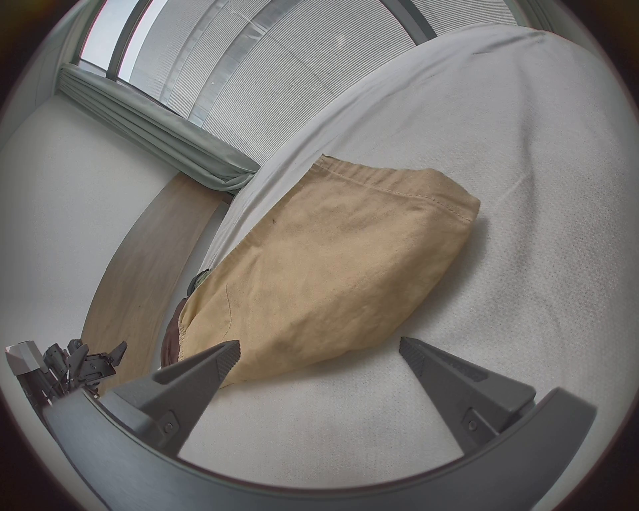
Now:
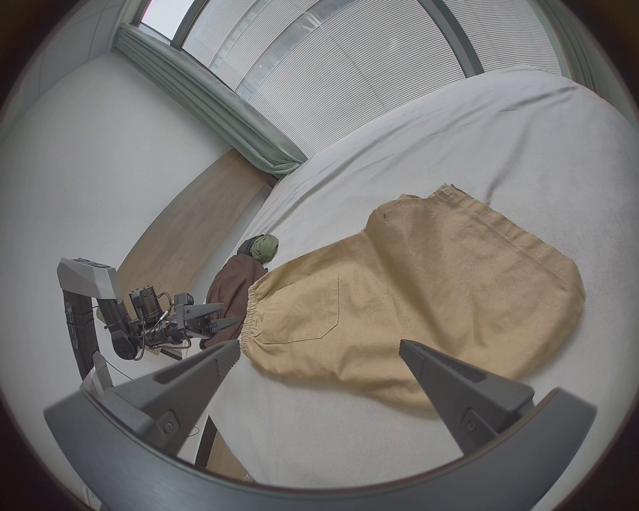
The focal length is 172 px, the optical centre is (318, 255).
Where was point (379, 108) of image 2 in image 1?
[327, 96]
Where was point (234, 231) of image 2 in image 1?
[193, 263]
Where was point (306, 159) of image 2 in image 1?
[258, 167]
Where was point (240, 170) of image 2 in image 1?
[191, 193]
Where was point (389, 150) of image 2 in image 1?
[335, 131]
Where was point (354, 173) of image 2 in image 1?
[295, 171]
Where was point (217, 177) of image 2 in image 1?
[166, 207]
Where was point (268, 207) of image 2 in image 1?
[222, 230]
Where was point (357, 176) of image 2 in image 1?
[297, 174]
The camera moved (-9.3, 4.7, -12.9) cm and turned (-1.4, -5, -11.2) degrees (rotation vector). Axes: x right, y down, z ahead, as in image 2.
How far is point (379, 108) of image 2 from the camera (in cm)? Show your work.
In image 1: (327, 96)
Lens distortion: too large to triangulate
Estimated depth ≈ 85.2 cm
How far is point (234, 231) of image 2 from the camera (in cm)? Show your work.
In image 1: (193, 263)
Lens distortion: too large to triangulate
Estimated depth ≈ 107.7 cm
